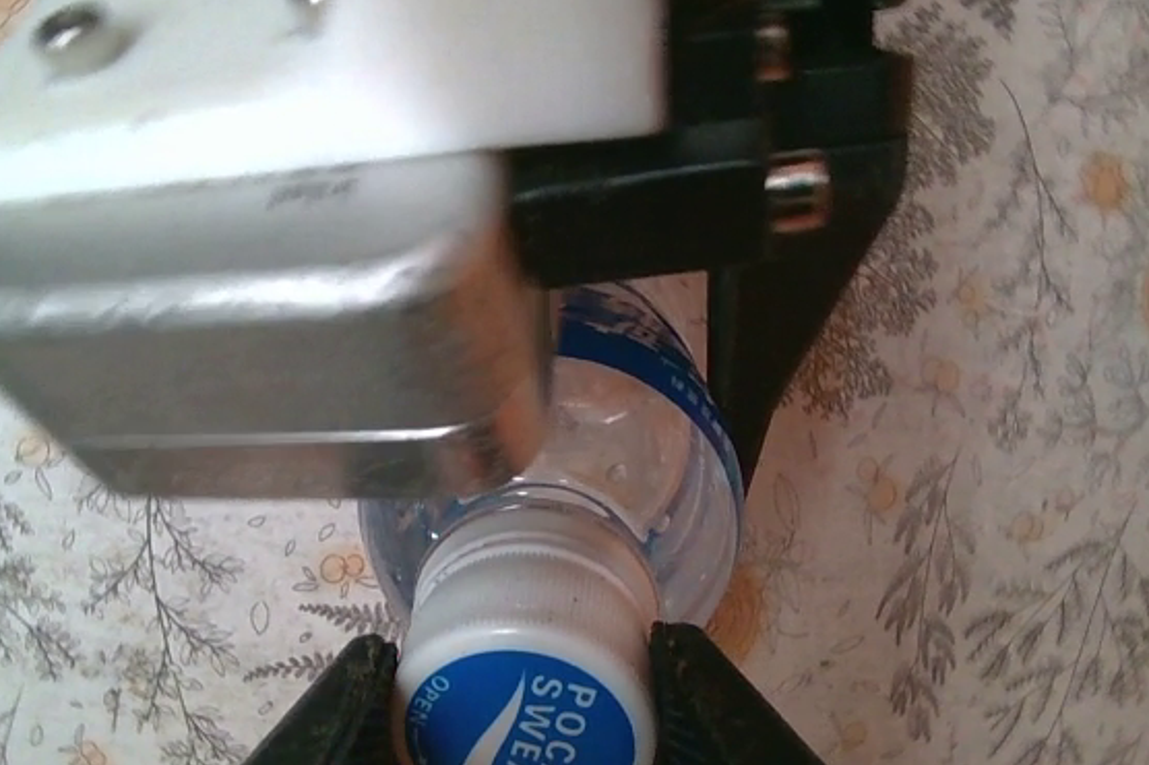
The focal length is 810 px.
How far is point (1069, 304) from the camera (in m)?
0.289
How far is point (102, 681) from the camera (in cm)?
24.1
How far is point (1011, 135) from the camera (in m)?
0.278
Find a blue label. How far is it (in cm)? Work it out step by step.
Position in the image: (515, 735)
Edges: (408, 740), (635, 740)
Apparent size = 635 − 408 = 227 px
Actual size ≈ 2.5 cm
Distance from the camera = focal length × actual size / apparent size = 810 × 2.5 / 227 = 8.9 cm
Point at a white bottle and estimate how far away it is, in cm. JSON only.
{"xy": [530, 588], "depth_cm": 8.6}
